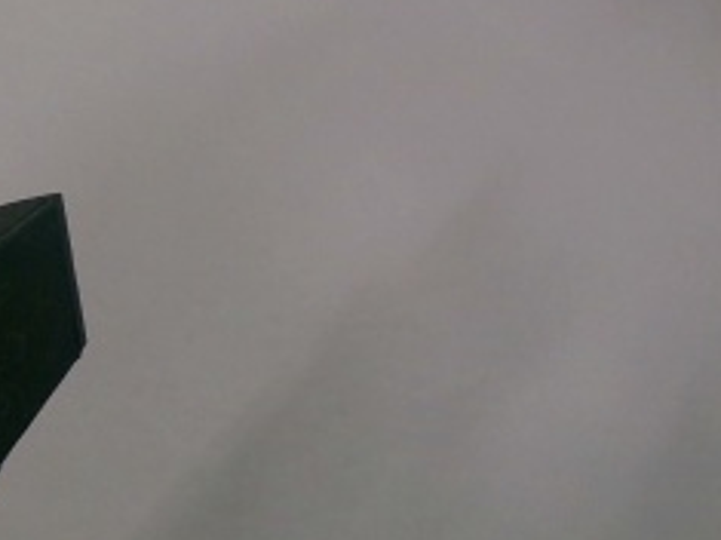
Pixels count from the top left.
How far is point 477,84 from where the picture was taken, in millimetres? Leave out the unit. -> 195
Find the distance between point 486,7 and the camera. [millimetres] Leave out the unit. -> 207
Report the depth difference of point 529,87 with respect to point 93,354. [millimetres] Leave out the unit. -> 33
What depth would a depth sensor at the camera report for point 685,474, in millimetres? Leave out the unit. -> 153
does point 366,240 sit further than 100 mm away from the lens
Yes or no? -> yes
